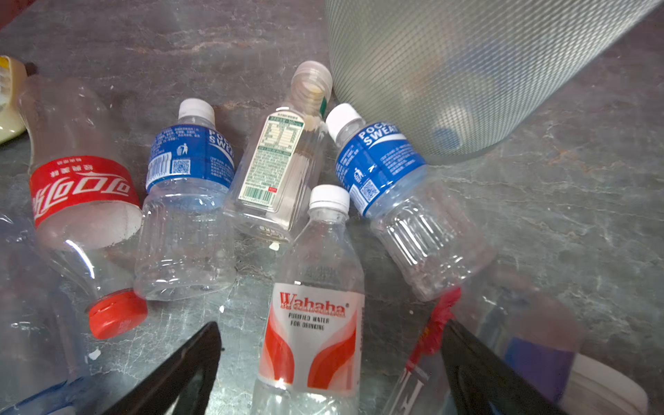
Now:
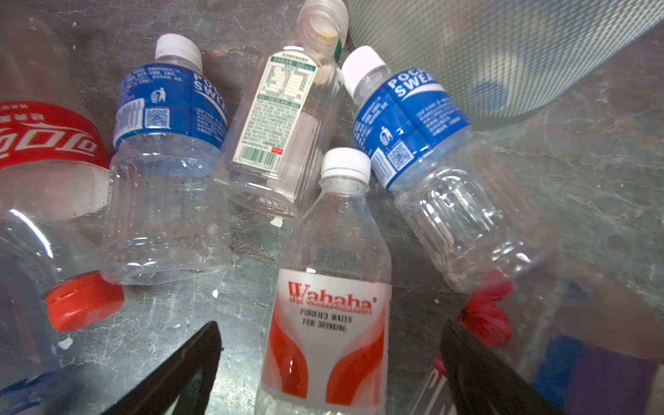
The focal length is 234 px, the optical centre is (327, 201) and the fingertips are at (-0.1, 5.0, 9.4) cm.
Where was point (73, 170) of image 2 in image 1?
[112, 207]
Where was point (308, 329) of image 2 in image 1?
[295, 328]
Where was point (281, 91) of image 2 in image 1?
[276, 143]
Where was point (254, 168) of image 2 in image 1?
[254, 203]
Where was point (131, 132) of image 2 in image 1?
[161, 178]
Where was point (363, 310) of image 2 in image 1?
[338, 313]
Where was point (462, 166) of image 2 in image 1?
[416, 198]
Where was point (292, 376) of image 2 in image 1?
[282, 366]
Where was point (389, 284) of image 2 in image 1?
[361, 293]
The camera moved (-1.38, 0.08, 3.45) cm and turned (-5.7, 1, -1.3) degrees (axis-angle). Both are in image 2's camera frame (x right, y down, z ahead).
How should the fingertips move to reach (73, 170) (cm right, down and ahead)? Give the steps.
Same point in image 1: (112, 207)
Lens distortion: small
Corrected for the turn = (112, 207) rotated by (5.7, -1, 1.3) degrees = (104, 179)
Parallax in x = 104 − 73 = 31 px
Pixels from centre = 104 − 327 = -223 px
Depth = (focal length × move right − pixels from centre × move ahead) / parallax = (234 × (-1.38) − (-223) × 3.45) / 31 = (-322.92 − (-769.35)) / 31 = 446.43 / 31 = 14.4 cm
Right of the camera ≈ -15.8 cm
Down from the camera ≈ -1.8 cm
Offset = (right, down, depth) − fingertips = (-15.8, -1.8, 14.4) − (-0.1, 5.0, 9.4) = (-15.7, -6.8, 5.0) cm
Between the fingers? no
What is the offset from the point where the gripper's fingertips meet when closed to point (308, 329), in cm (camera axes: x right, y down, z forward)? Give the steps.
Same point in image 1: (295, 328)
Lens distortion: small
Corrected for the turn = (295, 328) rotated by (5.7, -1, 1.3) degrees = (290, 299)
Parallax in y = 299 − 329 = -30 px
Pixels from centre = 299 − 201 = 98 px
Depth = (focal length × move down − pixels from centre × move ahead) / parallax = (234 × 0.08 − 98 × 3.45) / (-30) = (18.72 − 338.1) / (-30) = -319.38 / (-30) = 10.6 cm
Right of the camera ≈ -0.9 cm
Down from the camera ≈ 5.4 cm
Offset = (right, down, depth) − fingertips = (-0.9, 5.4, 10.6) − (-0.1, 5.0, 9.4) = (-0.8, 0.4, 1.2) cm
Between the fingers? maybe
